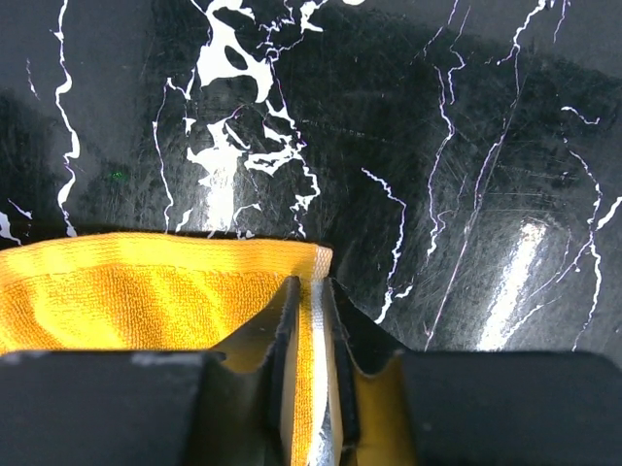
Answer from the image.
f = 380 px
closest to lens, pixel x=86, y=105 or pixel x=246, y=376: pixel x=246, y=376
depth of pixel x=63, y=317: 15.4 centimeters
pixel x=438, y=62 z distance from camera: 12.6 centimeters
straight-line distance pixel x=376, y=228 to pixel x=367, y=105: 4.5 centimeters
pixel x=367, y=105 depth from viewpoint: 13.2 centimeters
